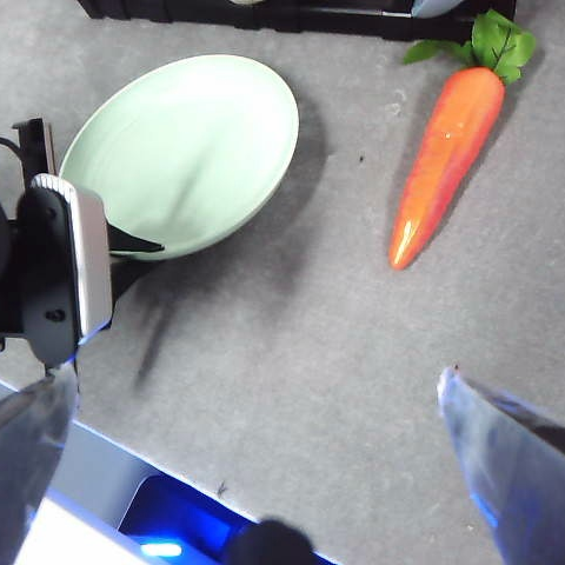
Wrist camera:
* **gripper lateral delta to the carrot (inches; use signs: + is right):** +5.2
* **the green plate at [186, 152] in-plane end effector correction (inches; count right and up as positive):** (-2.4, +0.6)
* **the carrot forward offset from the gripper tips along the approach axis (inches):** 9.4
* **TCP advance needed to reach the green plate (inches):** 12.6
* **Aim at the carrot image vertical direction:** up
